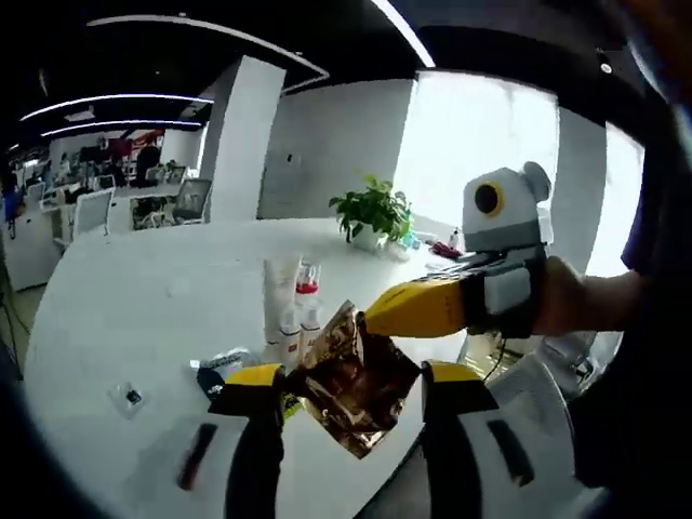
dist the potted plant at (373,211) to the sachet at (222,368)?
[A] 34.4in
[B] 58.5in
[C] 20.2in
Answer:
[A] 34.4in
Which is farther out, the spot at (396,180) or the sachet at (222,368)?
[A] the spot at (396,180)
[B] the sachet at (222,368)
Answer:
[A] the spot at (396,180)
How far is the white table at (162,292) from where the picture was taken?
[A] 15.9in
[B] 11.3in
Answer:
[A] 15.9in
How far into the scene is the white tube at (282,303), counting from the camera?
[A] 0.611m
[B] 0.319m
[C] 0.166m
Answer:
[B] 0.319m
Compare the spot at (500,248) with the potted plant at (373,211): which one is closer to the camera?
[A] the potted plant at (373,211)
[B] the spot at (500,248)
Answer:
[B] the spot at (500,248)
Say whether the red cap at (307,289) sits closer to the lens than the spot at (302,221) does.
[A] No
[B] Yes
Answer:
[B] Yes
